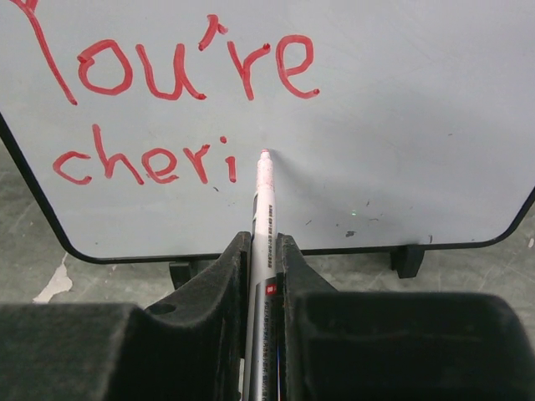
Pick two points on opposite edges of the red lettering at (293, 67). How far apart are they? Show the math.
Real size ≈ 1.4 cm
Edges: (278, 69), (309, 65)
Apparent size = √((309 − 278)² + (69 − 65)²) = 31 px
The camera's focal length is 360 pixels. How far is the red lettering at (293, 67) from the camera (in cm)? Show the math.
Distance from the camera = focal length × real size / apparent size = 360 × 1.4 / 31 = 16.3 cm
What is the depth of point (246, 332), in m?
0.112
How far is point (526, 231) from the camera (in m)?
0.295
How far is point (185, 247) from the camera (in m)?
0.234
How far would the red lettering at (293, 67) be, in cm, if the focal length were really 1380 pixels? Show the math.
Distance from the camera = focal length × real size / apparent size = 1380 × 1.4 / 31 = 62.3 cm
